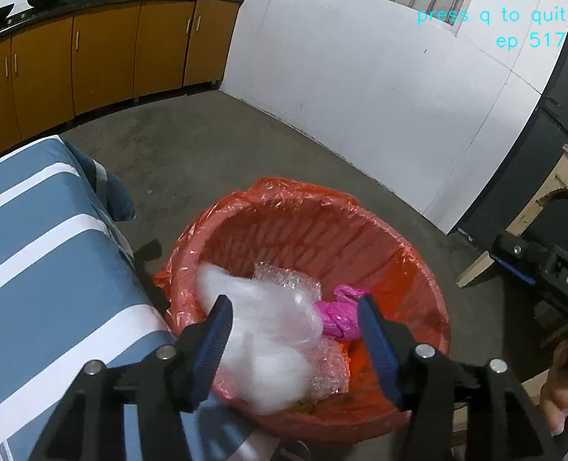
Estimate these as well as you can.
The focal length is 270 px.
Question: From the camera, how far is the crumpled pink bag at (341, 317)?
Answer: I'd estimate 321 millimeters.

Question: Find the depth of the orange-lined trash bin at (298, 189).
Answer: Looks like 325 millimeters.

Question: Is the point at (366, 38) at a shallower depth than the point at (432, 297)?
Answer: no

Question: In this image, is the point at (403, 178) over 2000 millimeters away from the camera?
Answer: no

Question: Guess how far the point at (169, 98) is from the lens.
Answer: Around 1623 millimeters.

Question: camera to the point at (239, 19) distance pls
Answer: Roughly 1465 millimeters from the viewpoint.

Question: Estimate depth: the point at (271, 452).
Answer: Somewhere near 130 millimeters.

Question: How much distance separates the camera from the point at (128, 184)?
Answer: The camera is 972 millimeters from the point at (128, 184).

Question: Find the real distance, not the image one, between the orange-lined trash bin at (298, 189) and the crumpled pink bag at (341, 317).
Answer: Estimated: 170 millimeters.

